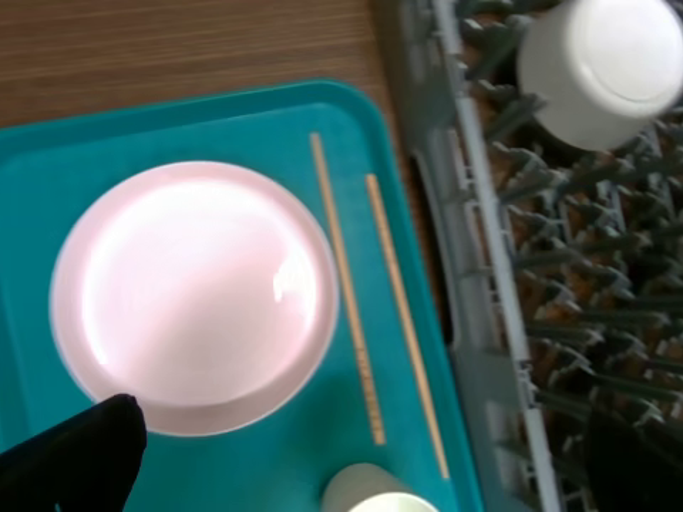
Q1. Distance from the jaw tips to the teal tray at (x=37, y=169) along the approach axis?
[A] 0.243 m
[B] 0.135 m
A1. A

Q2. In 3D, how far are the fingertips from the pink plate at (x=195, y=283)?
[A] 0.099 m
[B] 0.429 m
[C] 0.263 m
[D] 0.161 m
A2. C

Q3. Which side would I find the teal tray at (x=37, y=169) on relative to my fingers, left or right?
[A] right
[B] left
A3. B

